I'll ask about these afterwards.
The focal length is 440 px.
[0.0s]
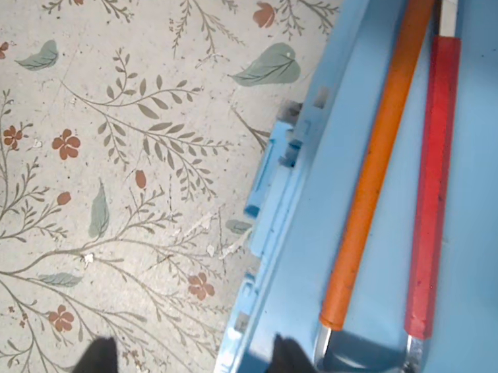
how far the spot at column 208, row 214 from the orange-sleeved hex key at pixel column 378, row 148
9.0cm
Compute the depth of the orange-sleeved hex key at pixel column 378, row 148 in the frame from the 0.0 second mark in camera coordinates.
20.9cm
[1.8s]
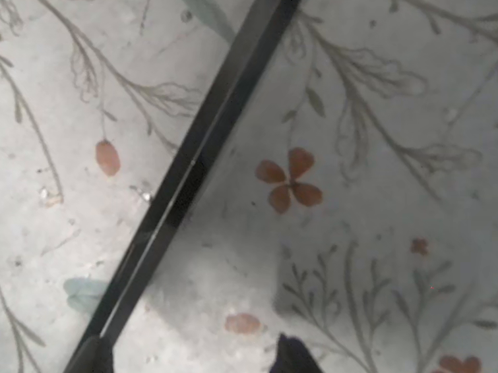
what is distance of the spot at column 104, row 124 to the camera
9.9cm
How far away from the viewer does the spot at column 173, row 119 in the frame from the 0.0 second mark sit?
23.2cm
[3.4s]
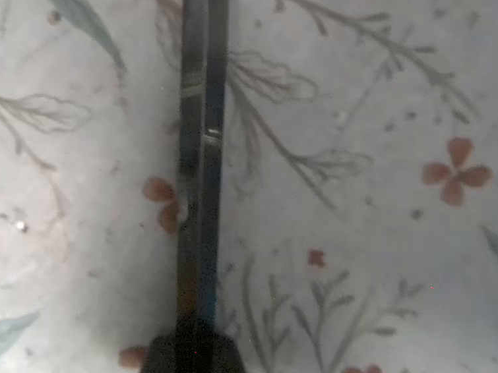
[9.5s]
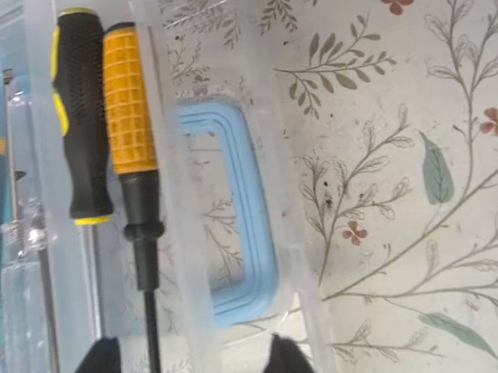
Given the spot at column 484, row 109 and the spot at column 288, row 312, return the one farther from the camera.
the spot at column 288, row 312
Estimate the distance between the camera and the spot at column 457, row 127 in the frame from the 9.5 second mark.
23.9cm
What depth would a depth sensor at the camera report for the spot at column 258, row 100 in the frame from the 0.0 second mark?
22.3cm
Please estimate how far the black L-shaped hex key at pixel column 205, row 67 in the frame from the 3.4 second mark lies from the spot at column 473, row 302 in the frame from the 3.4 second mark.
7.3cm
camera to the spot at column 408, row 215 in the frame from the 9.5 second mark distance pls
24.9cm
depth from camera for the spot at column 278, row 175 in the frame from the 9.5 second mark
27.3cm
